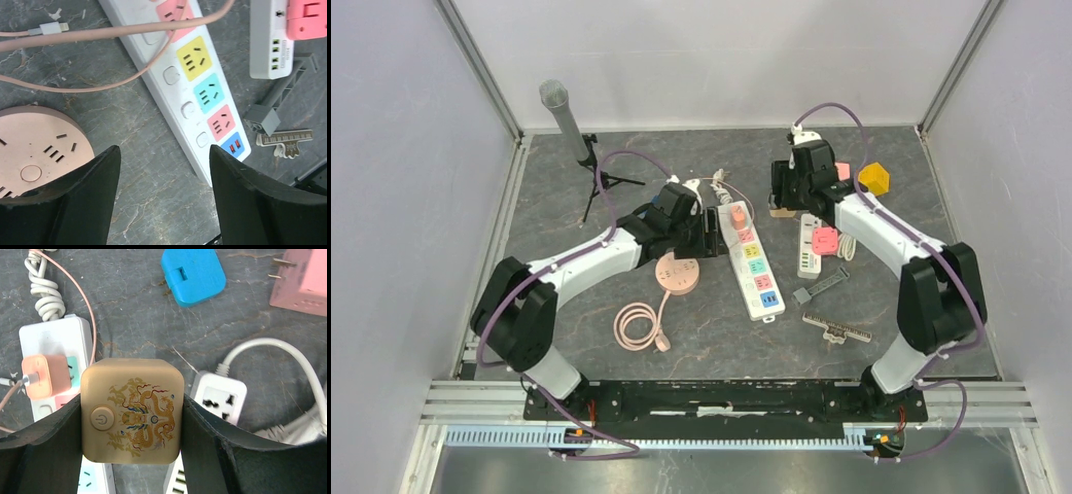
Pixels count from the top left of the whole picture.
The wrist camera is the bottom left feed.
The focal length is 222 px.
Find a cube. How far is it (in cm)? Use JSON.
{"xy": [133, 410], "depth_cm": 11.7}
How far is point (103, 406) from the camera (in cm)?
11.7
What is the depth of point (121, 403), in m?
0.117
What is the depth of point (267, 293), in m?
0.241
